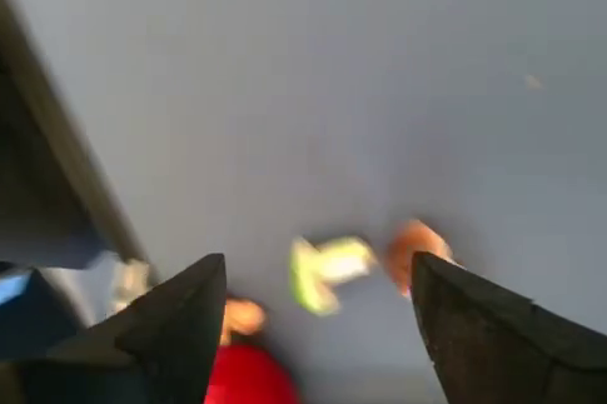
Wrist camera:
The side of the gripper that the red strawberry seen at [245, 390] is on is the left.
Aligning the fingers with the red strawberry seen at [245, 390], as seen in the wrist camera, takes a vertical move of 8 centimetres down.
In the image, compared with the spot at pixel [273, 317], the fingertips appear higher.
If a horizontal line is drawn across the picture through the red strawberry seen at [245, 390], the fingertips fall above it.
